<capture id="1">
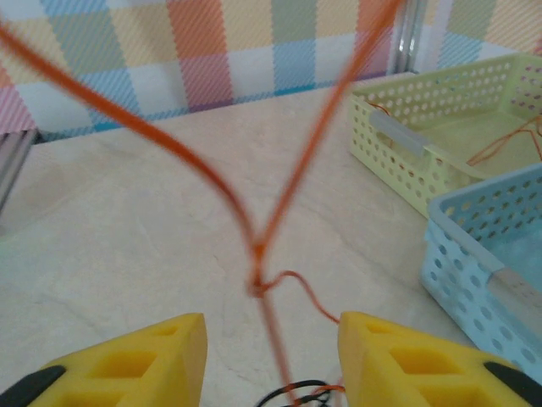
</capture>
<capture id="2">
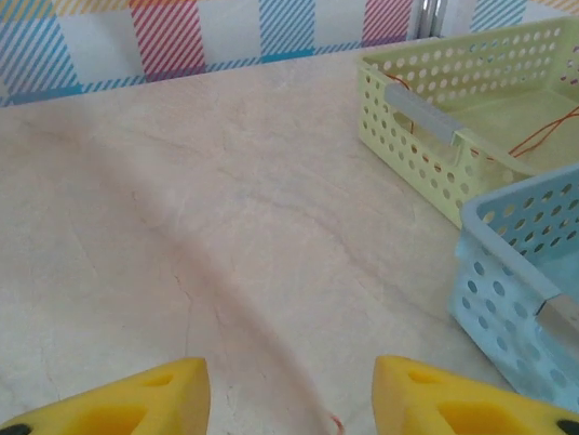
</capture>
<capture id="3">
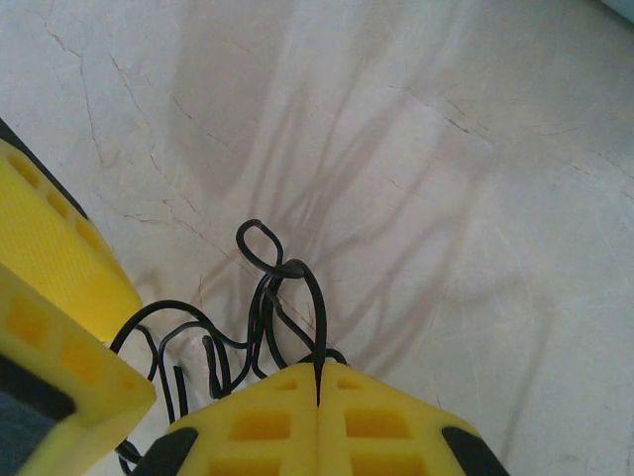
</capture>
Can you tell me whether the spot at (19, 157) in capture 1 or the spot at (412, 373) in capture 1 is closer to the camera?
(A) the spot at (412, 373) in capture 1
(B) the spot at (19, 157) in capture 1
A

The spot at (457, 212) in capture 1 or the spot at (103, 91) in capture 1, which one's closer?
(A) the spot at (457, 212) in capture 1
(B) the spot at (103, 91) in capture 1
A

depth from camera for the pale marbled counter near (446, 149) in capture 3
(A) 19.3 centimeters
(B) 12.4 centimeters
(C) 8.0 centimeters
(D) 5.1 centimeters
B

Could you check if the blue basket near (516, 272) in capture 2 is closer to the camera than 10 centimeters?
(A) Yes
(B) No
B

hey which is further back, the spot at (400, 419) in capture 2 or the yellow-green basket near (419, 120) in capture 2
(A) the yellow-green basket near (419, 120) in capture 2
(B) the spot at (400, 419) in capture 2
A

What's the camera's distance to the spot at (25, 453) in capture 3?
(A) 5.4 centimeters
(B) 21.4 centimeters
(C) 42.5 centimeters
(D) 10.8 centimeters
A

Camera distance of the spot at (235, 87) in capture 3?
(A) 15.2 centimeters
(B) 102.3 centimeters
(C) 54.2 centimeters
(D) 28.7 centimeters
A

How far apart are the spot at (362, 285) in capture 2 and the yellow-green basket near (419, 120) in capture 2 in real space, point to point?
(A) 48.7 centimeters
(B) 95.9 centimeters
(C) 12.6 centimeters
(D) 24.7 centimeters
C

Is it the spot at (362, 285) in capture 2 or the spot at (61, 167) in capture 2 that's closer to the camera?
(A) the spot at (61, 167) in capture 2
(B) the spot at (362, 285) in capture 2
B

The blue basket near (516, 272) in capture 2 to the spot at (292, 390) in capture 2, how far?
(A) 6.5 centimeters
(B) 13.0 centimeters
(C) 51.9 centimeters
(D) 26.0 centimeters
B

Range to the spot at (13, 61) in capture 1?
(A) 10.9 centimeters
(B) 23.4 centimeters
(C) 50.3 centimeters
C

